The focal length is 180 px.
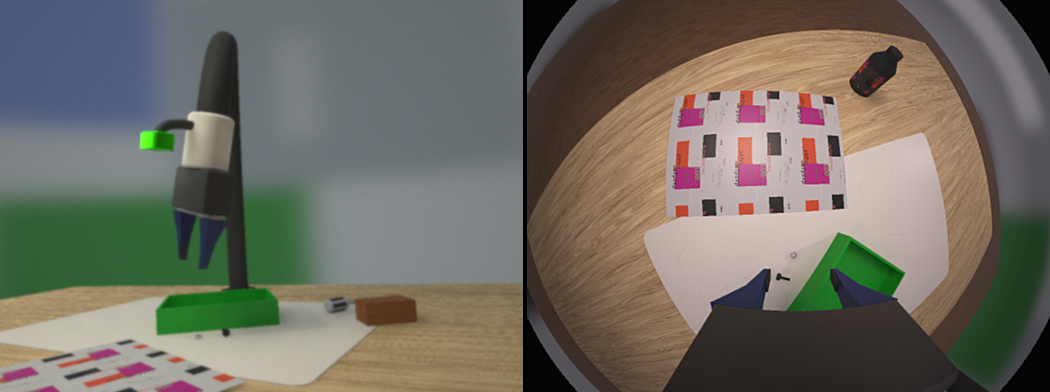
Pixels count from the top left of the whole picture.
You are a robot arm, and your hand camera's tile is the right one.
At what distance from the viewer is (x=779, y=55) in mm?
283

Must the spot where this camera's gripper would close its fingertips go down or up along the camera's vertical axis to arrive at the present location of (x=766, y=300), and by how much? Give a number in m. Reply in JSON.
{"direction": "down", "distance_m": 0.099}

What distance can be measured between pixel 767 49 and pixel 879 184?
353mm

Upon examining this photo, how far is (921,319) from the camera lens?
0.344m

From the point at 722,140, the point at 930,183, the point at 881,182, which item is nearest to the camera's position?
the point at 722,140

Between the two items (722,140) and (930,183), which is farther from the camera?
(930,183)

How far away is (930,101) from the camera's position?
37.5cm

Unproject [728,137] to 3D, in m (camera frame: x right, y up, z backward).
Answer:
(-0.094, 0.093, -0.259)

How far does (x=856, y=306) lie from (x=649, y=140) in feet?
1.160

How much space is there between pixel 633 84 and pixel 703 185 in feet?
4.993

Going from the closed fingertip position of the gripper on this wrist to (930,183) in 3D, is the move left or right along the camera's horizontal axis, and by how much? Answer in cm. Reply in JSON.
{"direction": "right", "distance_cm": 33.8}

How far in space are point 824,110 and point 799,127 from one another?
6.2cm

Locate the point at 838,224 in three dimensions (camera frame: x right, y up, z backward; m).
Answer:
(0.084, -0.049, -0.289)

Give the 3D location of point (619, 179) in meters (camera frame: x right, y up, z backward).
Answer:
(-0.303, 0.028, -0.217)

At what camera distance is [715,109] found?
0.255 meters

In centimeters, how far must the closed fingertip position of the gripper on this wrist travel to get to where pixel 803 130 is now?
22.2

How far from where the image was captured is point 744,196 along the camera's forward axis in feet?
0.856

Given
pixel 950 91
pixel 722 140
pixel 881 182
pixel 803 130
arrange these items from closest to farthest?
pixel 722 140 → pixel 803 130 → pixel 881 182 → pixel 950 91

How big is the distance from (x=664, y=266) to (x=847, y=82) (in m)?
0.491

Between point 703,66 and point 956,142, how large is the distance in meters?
0.747

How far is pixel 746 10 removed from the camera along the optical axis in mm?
1032

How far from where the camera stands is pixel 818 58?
0.299m

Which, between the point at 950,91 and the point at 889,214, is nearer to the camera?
the point at 889,214

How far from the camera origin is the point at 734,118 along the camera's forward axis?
0.261m

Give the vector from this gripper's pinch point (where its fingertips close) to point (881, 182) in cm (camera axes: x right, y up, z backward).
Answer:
(16.6, 10.0, -15.3)

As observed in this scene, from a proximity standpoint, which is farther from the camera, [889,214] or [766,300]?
[889,214]

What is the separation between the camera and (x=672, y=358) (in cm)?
21.3
